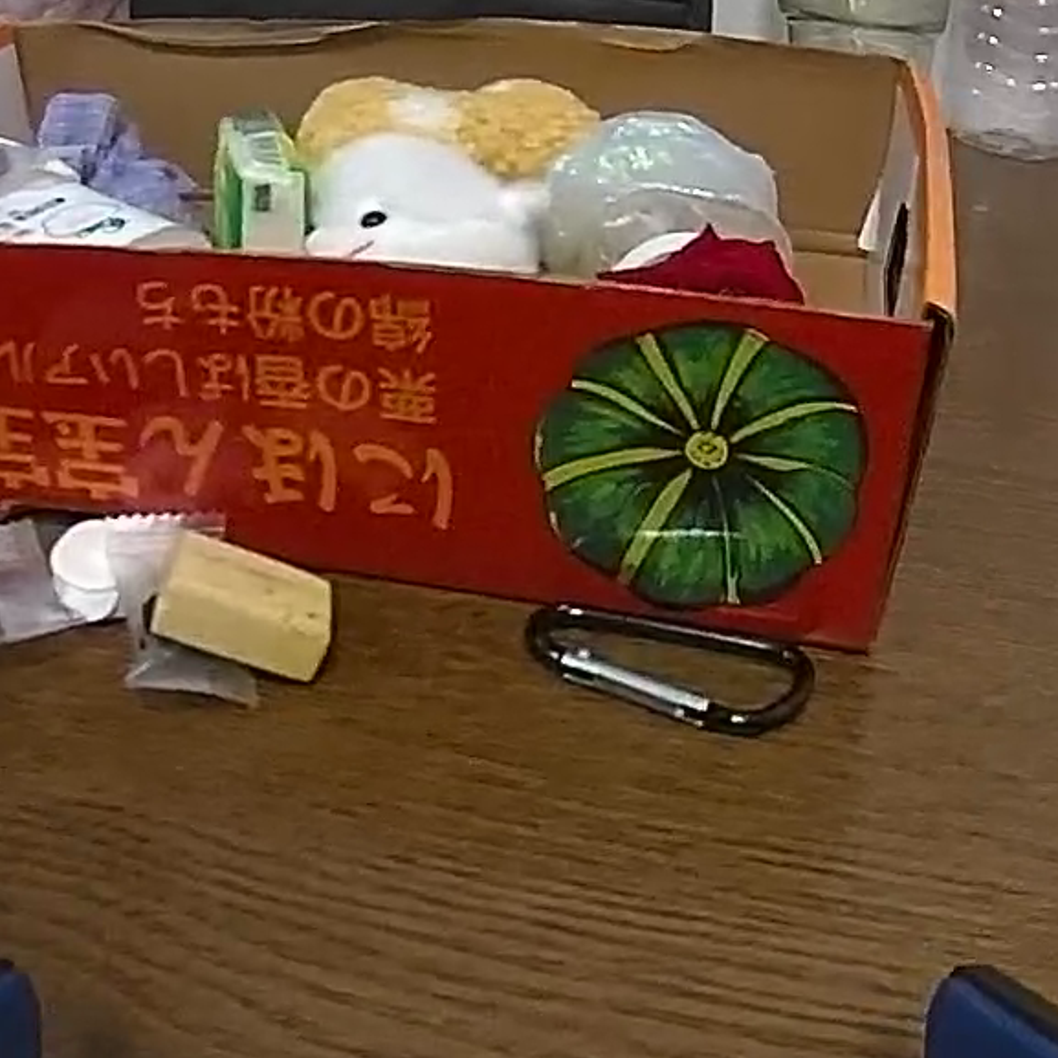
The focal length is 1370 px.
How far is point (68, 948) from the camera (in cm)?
20.3
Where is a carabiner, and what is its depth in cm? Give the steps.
Location: (580, 664)
Endpoints: (527, 642), (809, 700)
Apparent span = √((809 − 527)² + (700 − 642)²) = 288 px
Physical span ≈ 5.4 cm
Depth = focal length × physical span / apparent span = 1370 × 5.4 / 288 = 25.7 cm
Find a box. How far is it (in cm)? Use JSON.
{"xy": [540, 442], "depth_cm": 24.9}
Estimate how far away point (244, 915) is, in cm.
21.0
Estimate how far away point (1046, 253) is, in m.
0.458
